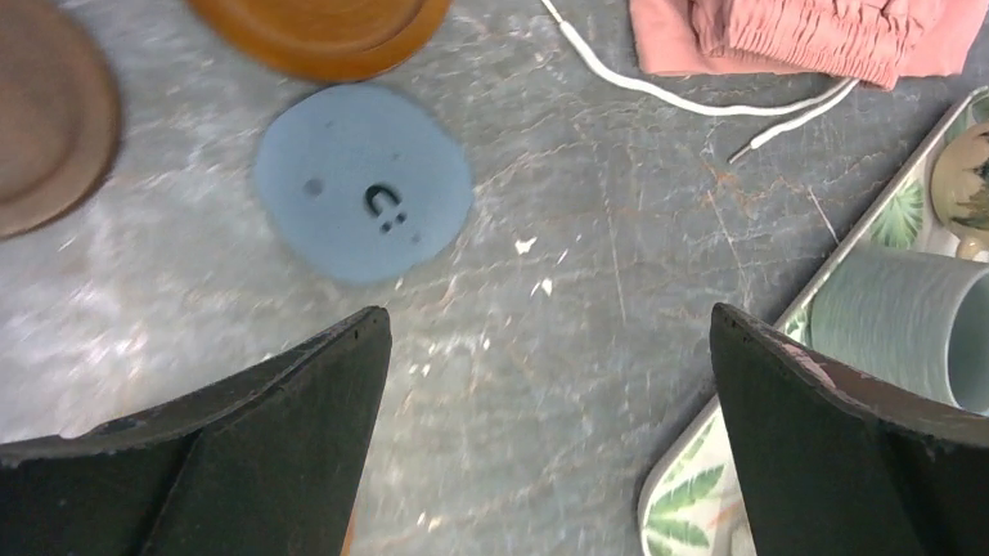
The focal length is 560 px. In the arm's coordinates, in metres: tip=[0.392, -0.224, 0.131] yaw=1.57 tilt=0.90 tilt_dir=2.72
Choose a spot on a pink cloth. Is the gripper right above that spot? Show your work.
Pink cloth: at (850, 8)
Where the gripper would land: (427, 270)
Error right in the image: about 0.208 m
Error up in the image: about 0.130 m
Image right, in the arm's axes = (cos(yaw), sin(yaw)) = (cos(1.57), sin(1.57)) = (0.001, 1.000)
Image up, in the arm's axes = (-sin(yaw), cos(yaw)) = (-1.000, 0.001)
Move = error right * image right + error up * image up = 0.208 * (0.001, 1.000) + 0.130 * (-1.000, 0.001) = (-0.130, 0.208) m
Goal = tip + move = (0.392, -0.224) + (-0.130, 0.208) = (0.262, -0.016) m
Length of the move = sqrt((-0.130)^2 + 0.208^2) = 0.245 m
Lined up (within 0.02 m)? 0.245 >= 0.02, so no
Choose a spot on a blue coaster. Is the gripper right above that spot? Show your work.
Blue coaster: at (362, 169)
Where the gripper would land: (427, 270)
Error right in the image: about -0.028 m
Error up in the image: about 0.046 m
Image right, in the arm's axes = (cos(yaw), sin(yaw)) = (cos(1.57), sin(1.57)) = (0.001, 1.000)
Image up, in the arm's axes = (-sin(yaw), cos(yaw)) = (-1.000, 0.001)
Move = error right * image right + error up * image up = -0.028 * (0.001, 1.000) + 0.046 * (-1.000, 0.001) = (-0.046, -0.028) m
Goal = tip + move = (0.392, -0.224) + (-0.046, -0.028) = (0.346, -0.252) m
Length of the move = sqrt((-0.046)^2 + (-0.028)^2) = 0.054 m
Lined up (within 0.02 m)? 0.054 >= 0.02, so no
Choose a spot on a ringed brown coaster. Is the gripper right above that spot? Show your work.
Ringed brown coaster: at (327, 5)
Where the gripper would land: (427, 270)
Error right in the image: about -0.041 m
Error up in the image: about 0.109 m
Image right, in the arm's axes = (cos(yaw), sin(yaw)) = (cos(1.57), sin(1.57)) = (0.001, 1.000)
Image up, in the arm's axes = (-sin(yaw), cos(yaw)) = (-1.000, 0.001)
Move = error right * image right + error up * image up = -0.041 * (0.001, 1.000) + 0.109 * (-1.000, 0.001) = (-0.109, -0.041) m
Goal = tip + move = (0.392, -0.224) + (-0.109, -0.041) = (0.283, -0.265) m
Length of the move = sqrt((-0.109)^2 + (-0.041)^2) = 0.116 m
Lined up (within 0.02 m)? 0.116 >= 0.02, so no
